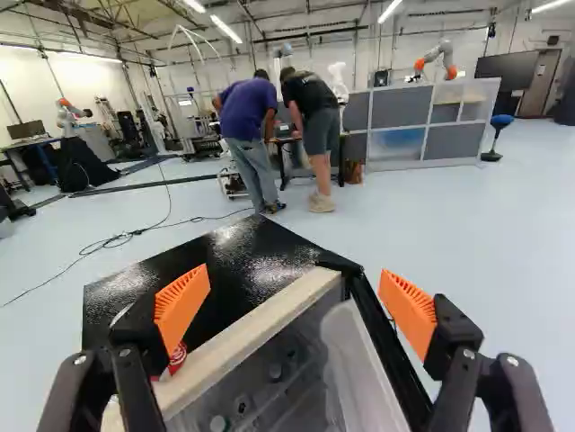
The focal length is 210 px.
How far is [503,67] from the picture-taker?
6201 millimetres

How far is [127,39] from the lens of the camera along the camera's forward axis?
633.1 cm

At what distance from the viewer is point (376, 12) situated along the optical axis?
6298mm

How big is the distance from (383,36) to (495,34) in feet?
10.94

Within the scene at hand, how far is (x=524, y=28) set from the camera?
18.710 ft

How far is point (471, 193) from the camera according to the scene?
261.6cm

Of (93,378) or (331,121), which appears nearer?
(93,378)

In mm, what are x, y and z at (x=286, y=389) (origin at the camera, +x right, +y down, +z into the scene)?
(-32, 499, 649)

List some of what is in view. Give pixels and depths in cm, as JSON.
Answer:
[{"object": "grey partition", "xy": [399, 112], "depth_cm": 320.6}, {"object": "red can", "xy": [177, 362], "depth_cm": 29.4}]

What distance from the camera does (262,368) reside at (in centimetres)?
70.1

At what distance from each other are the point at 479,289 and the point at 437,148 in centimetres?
286.0

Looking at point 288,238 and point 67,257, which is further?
point 67,257

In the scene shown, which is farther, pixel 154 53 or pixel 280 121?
pixel 154 53

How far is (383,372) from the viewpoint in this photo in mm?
309

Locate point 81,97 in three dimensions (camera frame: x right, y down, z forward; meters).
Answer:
(-5.930, -3.502, 5.720)

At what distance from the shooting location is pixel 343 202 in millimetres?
2693

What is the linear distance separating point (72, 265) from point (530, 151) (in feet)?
23.17

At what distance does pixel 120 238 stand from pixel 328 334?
9.222 feet
